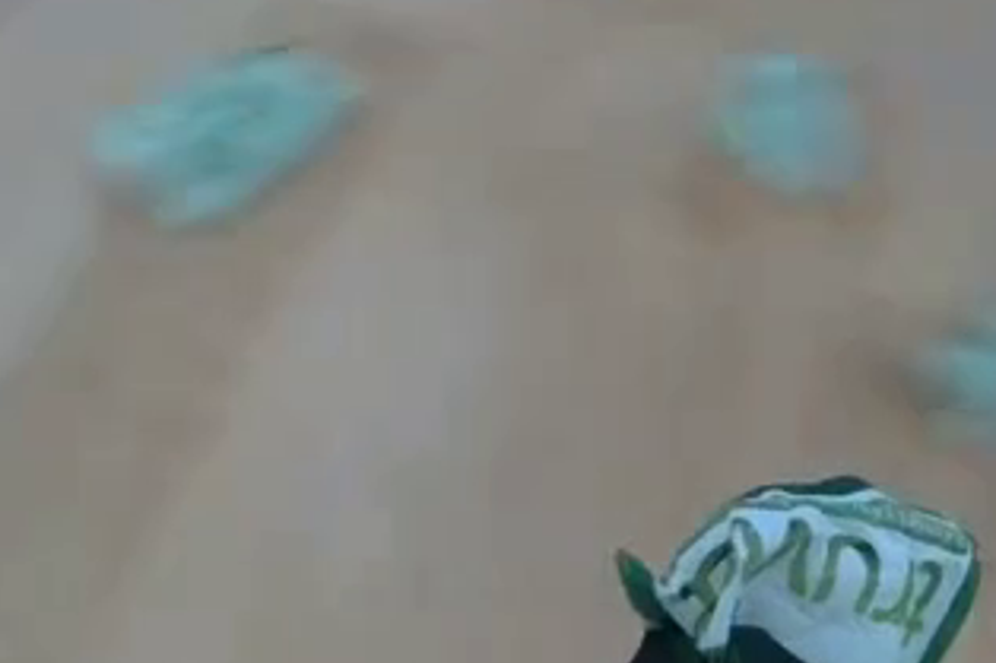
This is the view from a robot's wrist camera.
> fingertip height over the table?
4.3 in
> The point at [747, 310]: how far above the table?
0.0 in
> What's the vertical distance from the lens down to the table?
8.2 in
